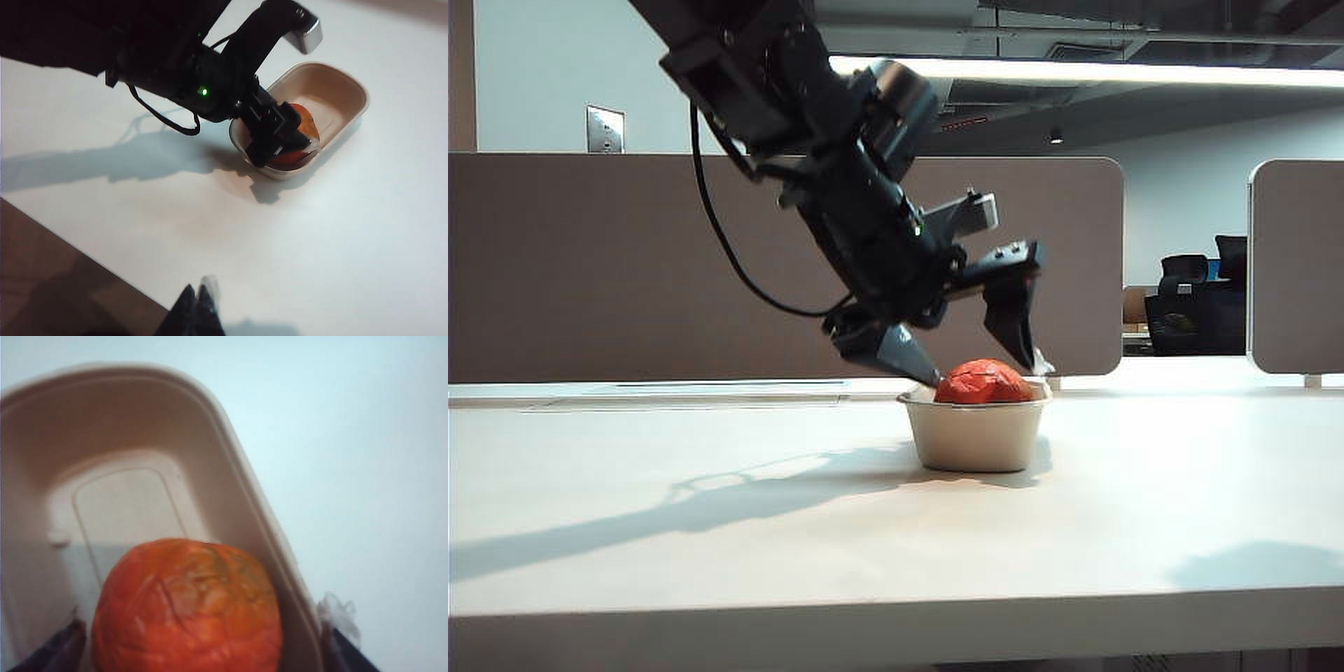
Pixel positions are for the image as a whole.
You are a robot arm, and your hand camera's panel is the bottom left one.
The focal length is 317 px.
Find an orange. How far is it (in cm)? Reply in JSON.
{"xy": [187, 605], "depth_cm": 9.5}
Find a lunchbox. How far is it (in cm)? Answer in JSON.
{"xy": [259, 511], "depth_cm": 14.4}
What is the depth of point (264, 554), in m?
0.144
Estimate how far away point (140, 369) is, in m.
0.154
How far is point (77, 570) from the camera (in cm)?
15.9
